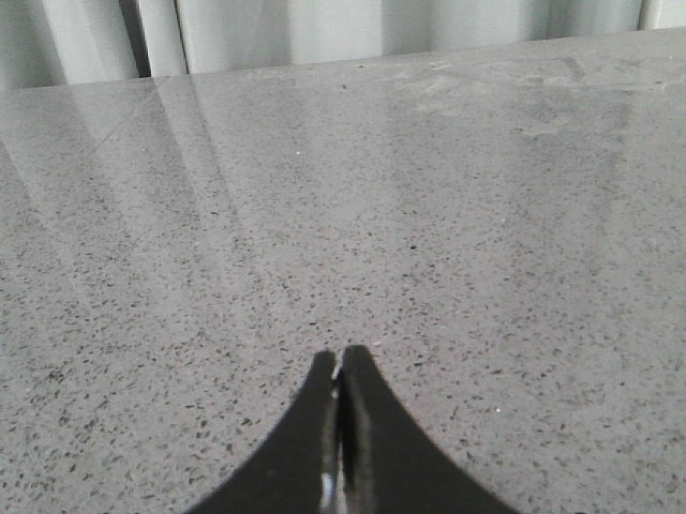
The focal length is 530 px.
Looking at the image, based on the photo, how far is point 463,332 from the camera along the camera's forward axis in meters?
0.215

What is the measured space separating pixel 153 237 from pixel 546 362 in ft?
0.717

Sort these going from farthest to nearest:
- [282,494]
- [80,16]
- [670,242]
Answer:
[80,16] > [670,242] > [282,494]

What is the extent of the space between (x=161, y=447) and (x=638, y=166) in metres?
0.306

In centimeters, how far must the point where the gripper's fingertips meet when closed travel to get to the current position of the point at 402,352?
9.5

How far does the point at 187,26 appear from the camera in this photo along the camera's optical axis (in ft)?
1.959

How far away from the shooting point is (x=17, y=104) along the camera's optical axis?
577 millimetres

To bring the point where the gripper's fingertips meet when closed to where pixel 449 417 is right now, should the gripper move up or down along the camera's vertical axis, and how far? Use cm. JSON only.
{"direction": "down", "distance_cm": 2.7}

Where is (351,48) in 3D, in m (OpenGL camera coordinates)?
(0.014, 0.230, -0.621)

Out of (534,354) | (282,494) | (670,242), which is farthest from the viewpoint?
(670,242)

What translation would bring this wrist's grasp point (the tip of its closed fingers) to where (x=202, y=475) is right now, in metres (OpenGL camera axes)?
(-0.047, -0.042, -0.054)

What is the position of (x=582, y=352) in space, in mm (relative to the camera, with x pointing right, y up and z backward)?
(92, -41, -201)

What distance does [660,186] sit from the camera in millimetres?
301

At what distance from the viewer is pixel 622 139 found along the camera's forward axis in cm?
36.0

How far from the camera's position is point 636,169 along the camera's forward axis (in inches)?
12.66

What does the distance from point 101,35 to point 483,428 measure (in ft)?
2.000

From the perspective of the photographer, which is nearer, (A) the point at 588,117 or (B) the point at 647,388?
(B) the point at 647,388

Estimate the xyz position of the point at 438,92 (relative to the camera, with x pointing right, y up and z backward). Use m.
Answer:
(0.091, 0.139, -0.485)

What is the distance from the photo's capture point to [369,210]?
31.0 centimetres

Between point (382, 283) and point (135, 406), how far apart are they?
0.381 feet

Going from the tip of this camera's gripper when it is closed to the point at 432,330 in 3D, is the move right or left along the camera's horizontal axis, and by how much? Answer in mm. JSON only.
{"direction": "right", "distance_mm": 35}

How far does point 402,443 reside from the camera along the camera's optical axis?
7.6 centimetres

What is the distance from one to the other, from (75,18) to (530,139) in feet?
1.683

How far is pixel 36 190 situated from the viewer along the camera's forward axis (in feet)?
1.239

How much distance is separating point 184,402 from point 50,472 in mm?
47

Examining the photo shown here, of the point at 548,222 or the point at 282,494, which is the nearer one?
the point at 282,494

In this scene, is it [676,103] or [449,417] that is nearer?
[449,417]
